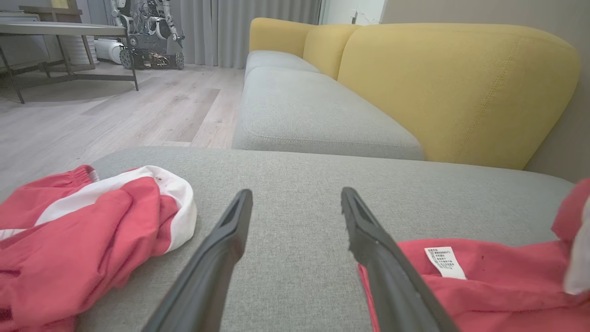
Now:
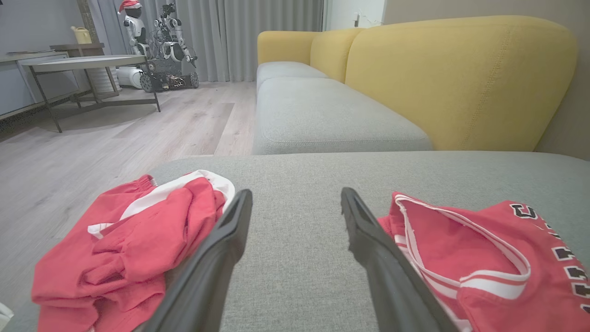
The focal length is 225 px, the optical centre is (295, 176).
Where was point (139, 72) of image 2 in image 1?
[119, 46]
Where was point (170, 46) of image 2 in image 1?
[156, 21]
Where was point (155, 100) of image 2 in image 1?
[133, 78]
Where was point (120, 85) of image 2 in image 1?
[98, 59]
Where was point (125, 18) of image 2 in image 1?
out of view
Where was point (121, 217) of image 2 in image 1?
[36, 223]
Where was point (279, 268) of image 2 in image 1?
[239, 311]
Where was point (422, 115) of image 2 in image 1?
[416, 122]
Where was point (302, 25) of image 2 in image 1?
[298, 15]
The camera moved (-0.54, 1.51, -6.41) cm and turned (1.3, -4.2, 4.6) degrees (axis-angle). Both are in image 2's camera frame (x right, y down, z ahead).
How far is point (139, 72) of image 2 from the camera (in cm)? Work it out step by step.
In image 1: (119, 46)
Lens distortion: too large to triangulate
Estimated depth ≈ 271.5 cm
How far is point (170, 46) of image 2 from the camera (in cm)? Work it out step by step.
In image 1: (156, 21)
Lens distortion: small
Corrected for the turn = (156, 21) rotated by (-1.3, 4.2, -4.6) degrees = (169, 45)
Disparity in x = 169 − 170 = -1 px, too small to triangulate
Estimated depth ≈ 279.6 cm
